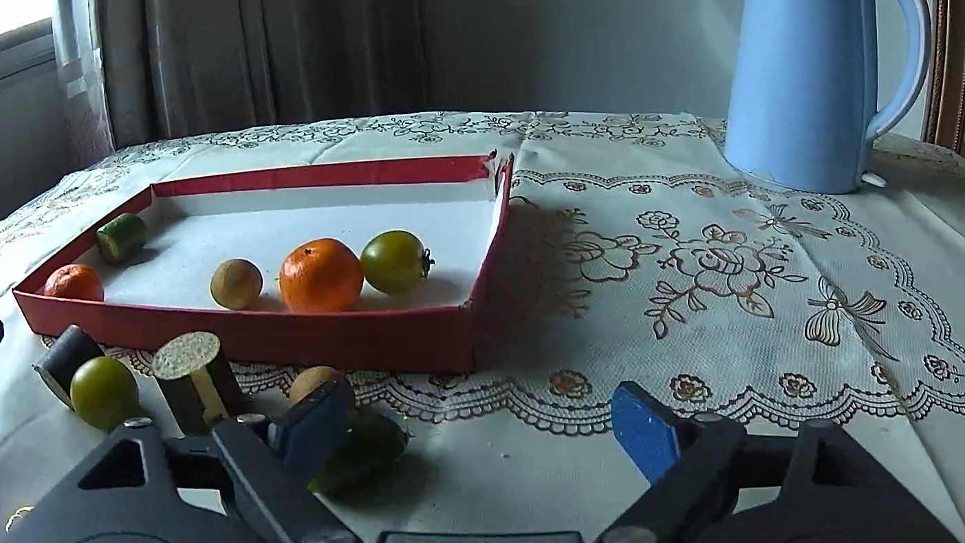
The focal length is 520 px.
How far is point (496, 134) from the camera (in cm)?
54.7
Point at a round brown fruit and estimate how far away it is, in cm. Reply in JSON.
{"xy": [238, 281], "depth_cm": 26.0}
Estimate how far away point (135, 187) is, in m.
0.509
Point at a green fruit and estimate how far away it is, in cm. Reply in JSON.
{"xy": [395, 259], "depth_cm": 26.2}
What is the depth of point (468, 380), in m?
0.215
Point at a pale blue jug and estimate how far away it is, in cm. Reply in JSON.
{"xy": [803, 123], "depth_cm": 37.1}
